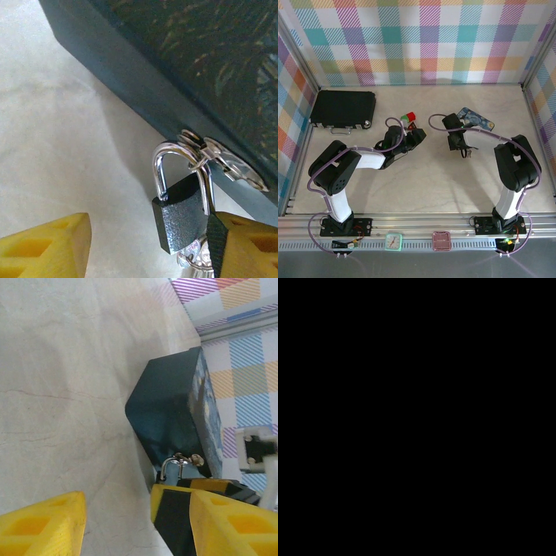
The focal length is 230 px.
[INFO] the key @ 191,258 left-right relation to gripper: Right
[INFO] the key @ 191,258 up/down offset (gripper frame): 3.1 centimeters down
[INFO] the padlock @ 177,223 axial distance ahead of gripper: 0.7 centimeters
